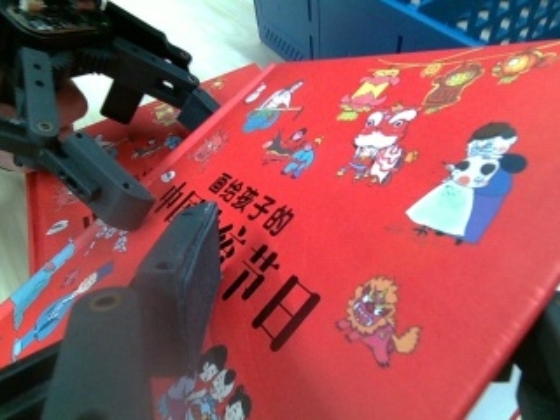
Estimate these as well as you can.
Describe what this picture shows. Dark robotic gripper fingers are over red books with Chinese writing and colourful cartoon figures on the cover, with a blue container behind them.
Relative to the camera, is the surface at <412, 67> farther off than the spot at <349, 27>? Write 1 for yes and 0 for no. 0
How far away does the surface at <331, 336> sit from the point where this was shot, in cm? 7.7cm
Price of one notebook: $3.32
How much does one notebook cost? $3.32
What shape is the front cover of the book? Rectangular
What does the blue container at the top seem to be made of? Plastic
Check if the surface at <504, 230> is closer to camera than the surface at <440, 125>. Write 1 for yes and 0 for no. 1
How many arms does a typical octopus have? Eight
